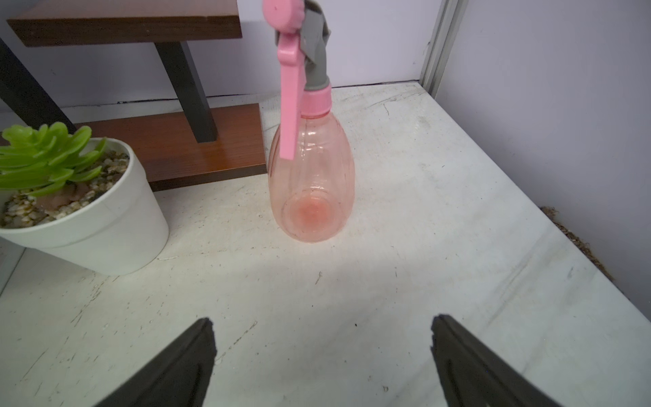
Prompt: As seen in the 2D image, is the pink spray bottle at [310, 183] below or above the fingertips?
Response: above

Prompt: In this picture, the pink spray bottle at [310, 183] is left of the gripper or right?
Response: left

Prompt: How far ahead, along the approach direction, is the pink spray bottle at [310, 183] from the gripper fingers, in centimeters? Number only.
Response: 11.0

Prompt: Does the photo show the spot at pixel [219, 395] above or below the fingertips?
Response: below

